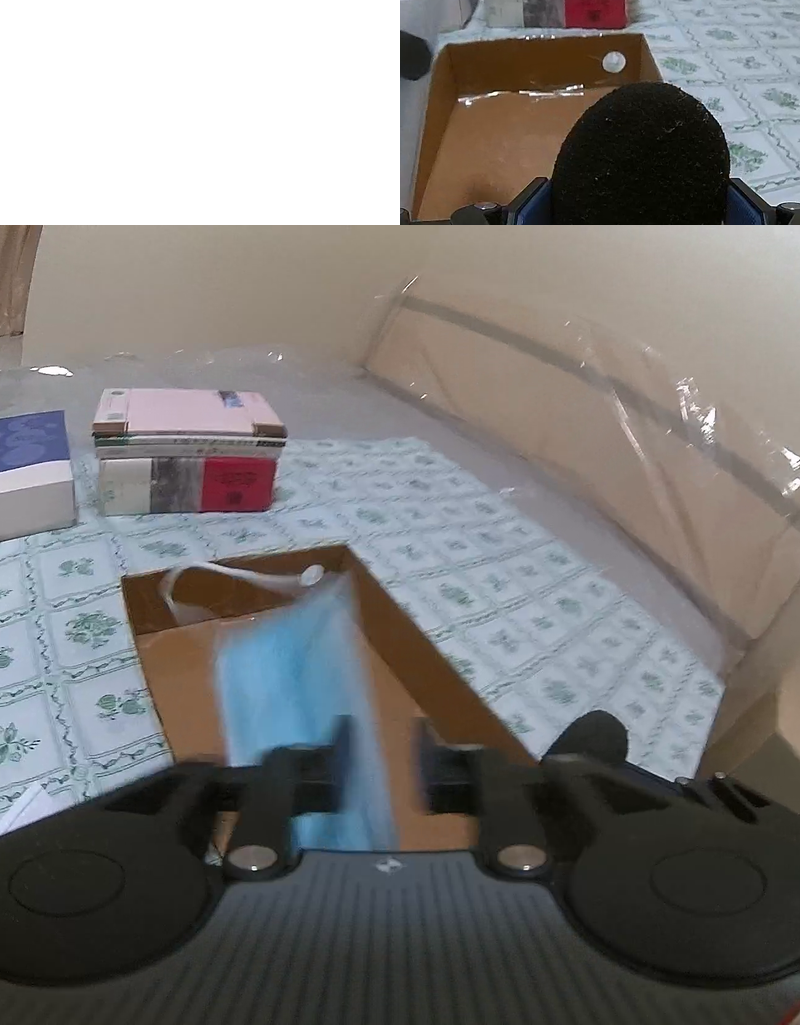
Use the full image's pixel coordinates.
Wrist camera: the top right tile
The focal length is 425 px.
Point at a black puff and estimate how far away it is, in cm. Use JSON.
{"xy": [639, 187], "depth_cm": 12.6}
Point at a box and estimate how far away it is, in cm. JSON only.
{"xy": [435, 124], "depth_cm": 35.9}
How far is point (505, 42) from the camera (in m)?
0.42
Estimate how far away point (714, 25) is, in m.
0.66
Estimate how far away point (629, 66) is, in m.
0.46
